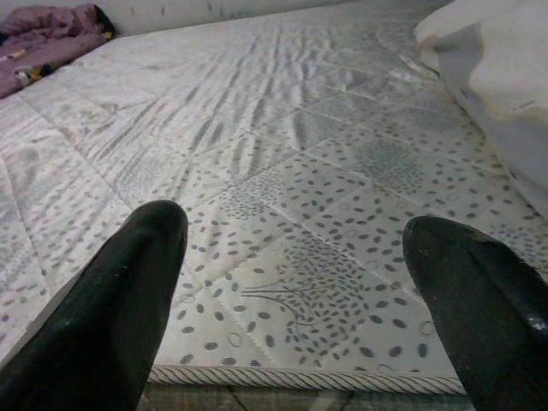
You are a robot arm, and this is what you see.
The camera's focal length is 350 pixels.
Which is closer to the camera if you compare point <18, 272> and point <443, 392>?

point <443, 392>

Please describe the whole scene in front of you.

A pale quilted mattress covered in grey leaf and tree prints fills most of the view, with a corded edge nearest to me. A crumpled purple cloth lies at the far left, and a whitish, pillow-like item with a yellowish mark is on the right. My two dark gripper fingers reach in from the lower corners.

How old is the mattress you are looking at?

I can't tell the mattress's age from this photo.

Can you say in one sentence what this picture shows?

It shows a pale quilted mattress with a printed tree-and-leaf pattern, seen between my two dark gripper fingers, with a purple cloth and a whitish item lying on it.

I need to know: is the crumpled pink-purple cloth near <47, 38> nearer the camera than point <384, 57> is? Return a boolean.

False

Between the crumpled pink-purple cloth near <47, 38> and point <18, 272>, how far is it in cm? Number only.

137.2

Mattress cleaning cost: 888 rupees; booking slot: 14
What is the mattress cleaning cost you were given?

888 rupees

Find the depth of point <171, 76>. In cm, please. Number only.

80.6

